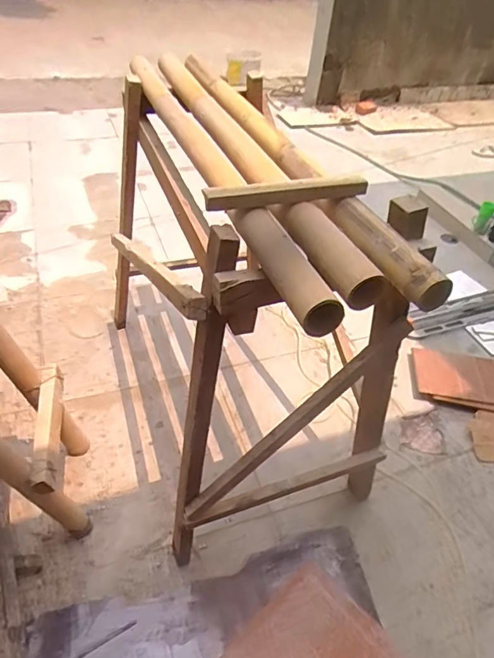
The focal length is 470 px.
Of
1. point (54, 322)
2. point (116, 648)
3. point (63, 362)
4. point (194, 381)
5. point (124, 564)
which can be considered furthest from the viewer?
point (54, 322)

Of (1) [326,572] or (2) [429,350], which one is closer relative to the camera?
(1) [326,572]

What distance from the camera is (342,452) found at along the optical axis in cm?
152.2

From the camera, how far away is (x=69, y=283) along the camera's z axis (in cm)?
206.1

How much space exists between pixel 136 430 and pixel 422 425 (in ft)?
3.22

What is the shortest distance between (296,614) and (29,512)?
0.76 metres

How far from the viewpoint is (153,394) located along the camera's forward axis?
1.64 metres

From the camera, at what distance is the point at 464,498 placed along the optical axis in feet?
4.82

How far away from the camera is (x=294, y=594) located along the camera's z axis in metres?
1.22

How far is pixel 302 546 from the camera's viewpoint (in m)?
1.34

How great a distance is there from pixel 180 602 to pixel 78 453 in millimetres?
543

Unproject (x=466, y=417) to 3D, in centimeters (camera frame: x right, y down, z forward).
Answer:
(77.7, 31.4, 167.4)

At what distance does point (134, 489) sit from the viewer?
1.41m

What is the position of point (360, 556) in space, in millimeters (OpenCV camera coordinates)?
(317, 634, 1322)

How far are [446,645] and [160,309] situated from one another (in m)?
1.47

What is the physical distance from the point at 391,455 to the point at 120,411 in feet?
3.00

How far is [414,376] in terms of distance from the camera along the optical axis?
5.863 ft

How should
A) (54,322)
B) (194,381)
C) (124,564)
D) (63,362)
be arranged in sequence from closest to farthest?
(194,381), (124,564), (63,362), (54,322)

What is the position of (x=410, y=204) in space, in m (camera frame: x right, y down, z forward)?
(0.296, -0.225, 0.853)

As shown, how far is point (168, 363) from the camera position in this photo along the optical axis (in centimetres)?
173.9

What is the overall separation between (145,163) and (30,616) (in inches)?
84.39

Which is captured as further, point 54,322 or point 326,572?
point 54,322

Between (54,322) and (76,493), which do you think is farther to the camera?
(54,322)
